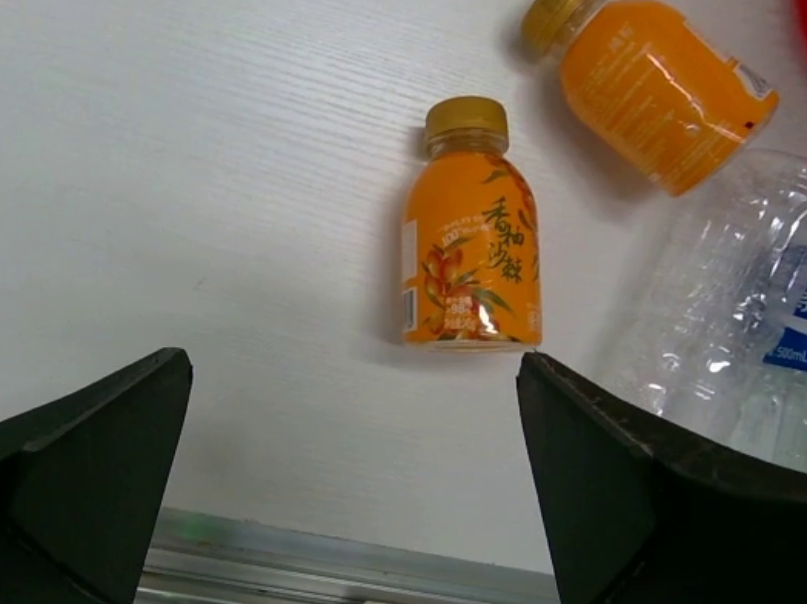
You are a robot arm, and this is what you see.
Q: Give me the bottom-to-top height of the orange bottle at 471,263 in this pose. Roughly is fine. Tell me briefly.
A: It stands 8cm high.
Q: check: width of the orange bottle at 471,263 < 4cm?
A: No
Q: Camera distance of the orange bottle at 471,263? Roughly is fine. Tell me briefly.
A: The orange bottle at 471,263 sits about 25cm away.
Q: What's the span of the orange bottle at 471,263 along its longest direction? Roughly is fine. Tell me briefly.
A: Approximately 12cm.
